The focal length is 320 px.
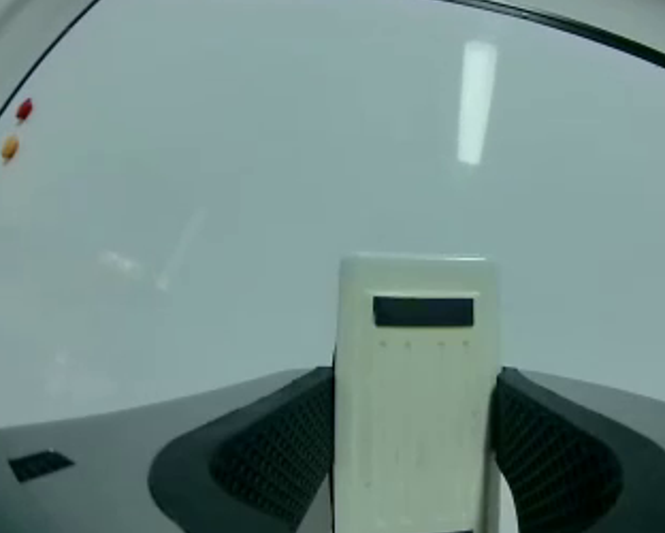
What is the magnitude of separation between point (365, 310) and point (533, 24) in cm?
25.6

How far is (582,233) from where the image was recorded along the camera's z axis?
5.35 inches

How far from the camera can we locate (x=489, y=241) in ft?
0.495

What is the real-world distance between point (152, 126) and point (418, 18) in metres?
0.231

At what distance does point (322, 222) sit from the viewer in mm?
179

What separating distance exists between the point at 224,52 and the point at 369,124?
0.538ft

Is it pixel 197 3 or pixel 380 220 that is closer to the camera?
pixel 380 220

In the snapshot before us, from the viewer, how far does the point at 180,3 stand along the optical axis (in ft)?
0.998

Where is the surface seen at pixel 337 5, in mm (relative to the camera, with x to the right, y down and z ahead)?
(-8, -224, 230)

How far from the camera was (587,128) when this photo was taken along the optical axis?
146 mm

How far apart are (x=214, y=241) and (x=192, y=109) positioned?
0.385ft

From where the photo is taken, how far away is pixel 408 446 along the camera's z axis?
0.306 ft

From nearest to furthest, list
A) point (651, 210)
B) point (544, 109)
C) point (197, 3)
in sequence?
point (651, 210)
point (544, 109)
point (197, 3)

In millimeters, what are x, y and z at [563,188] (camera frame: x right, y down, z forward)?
(127, -41, 144)

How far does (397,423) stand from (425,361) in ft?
0.067

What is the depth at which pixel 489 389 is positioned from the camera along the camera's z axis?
0.296ft

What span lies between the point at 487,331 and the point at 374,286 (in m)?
0.038

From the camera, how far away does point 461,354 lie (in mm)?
94

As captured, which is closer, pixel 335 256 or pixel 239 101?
pixel 335 256

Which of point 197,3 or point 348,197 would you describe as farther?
point 197,3

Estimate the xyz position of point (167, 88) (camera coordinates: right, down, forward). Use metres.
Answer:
(-0.151, -0.145, 0.253)

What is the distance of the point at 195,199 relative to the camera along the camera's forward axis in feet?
0.683

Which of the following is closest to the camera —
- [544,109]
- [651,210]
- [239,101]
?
[651,210]
